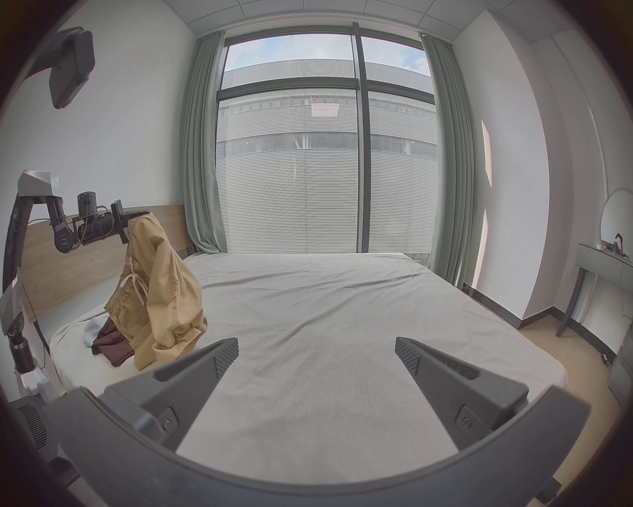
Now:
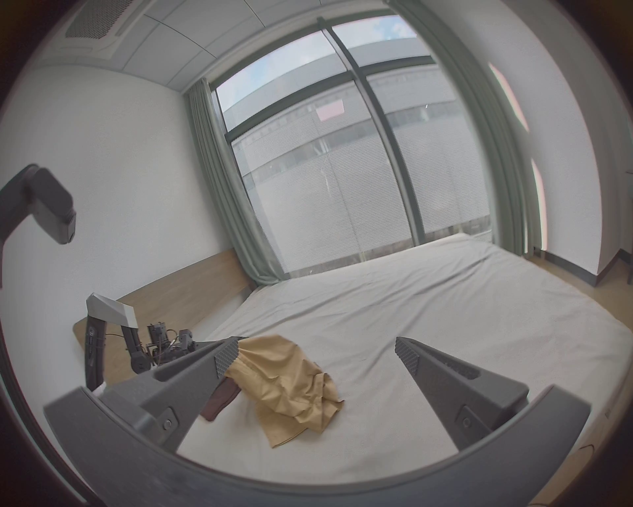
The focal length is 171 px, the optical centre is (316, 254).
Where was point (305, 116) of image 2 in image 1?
[299, 106]
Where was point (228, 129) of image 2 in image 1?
[223, 87]
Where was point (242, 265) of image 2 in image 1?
[187, 225]
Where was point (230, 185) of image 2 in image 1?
[202, 141]
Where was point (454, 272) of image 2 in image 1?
[385, 278]
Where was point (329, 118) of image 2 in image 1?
[320, 117]
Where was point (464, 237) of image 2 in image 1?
[402, 256]
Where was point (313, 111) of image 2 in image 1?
[308, 105]
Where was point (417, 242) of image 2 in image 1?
[360, 250]
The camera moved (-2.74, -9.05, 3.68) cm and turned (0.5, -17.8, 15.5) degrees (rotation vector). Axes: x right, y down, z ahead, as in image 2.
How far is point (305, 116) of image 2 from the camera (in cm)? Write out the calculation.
Match in image 1: (299, 106)
Lens distortion: too large to triangulate
Depth by eye ~ 131.9 cm
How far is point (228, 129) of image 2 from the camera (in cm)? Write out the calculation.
Match in image 1: (223, 87)
Lens distortion: too large to triangulate
Depth by eye ~ 149.9 cm
